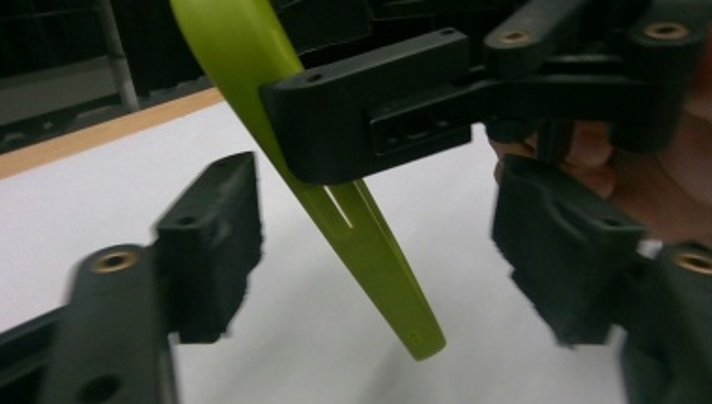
Question: Depth estimate for the case at <365, 227>, please.
Options: 79 mm | 115 mm | 169 mm
Answer: 115 mm

Question: Between point <161, 184> and point <236, 346>, what's the distance?
Options: 193 mm | 92 mm
Answer: 193 mm

Question: Tell me how far into the scene point <468, 326> sits, measured from the camera.
Options: 61 mm | 495 mm | 246 mm | 123 mm
Answer: 246 mm

Question: Range to point <550, 27>?
Options: 113 mm | 76 mm | 52 mm
Answer: 76 mm

Question: What distance is point <621, 88> from the camera at?
Options: 113 mm | 73 mm
Answer: 73 mm

Question: Please estimate how far point <550, 27> lies from the case at <365, 227>.
Options: 65 mm | 44 mm | 30 mm
Answer: 65 mm

